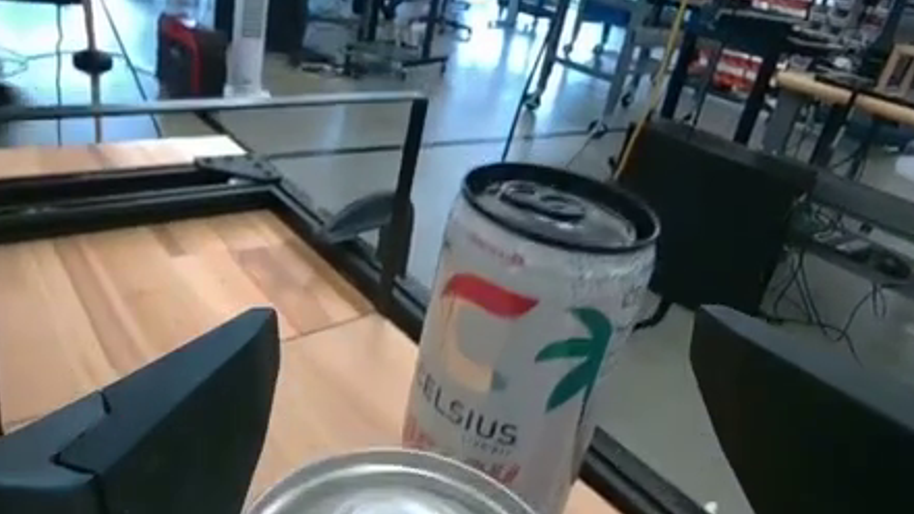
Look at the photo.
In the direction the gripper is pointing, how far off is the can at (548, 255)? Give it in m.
About 0.056 m along the axis.
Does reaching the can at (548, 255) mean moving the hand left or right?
Right, no doubt.
